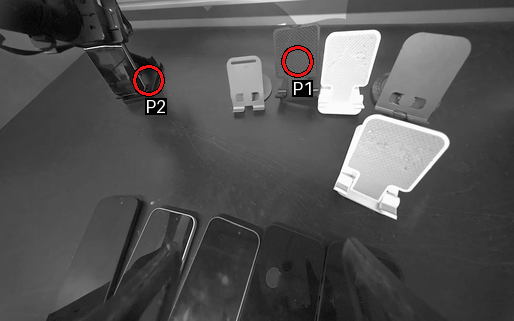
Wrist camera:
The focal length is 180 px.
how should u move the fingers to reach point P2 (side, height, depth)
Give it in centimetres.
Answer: left by 24.5, up by 3.1, forward by 37.0
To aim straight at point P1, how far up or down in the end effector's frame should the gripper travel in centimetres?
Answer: up by 7.3
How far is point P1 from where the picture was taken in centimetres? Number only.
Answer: 27.7
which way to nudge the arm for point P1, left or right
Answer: right
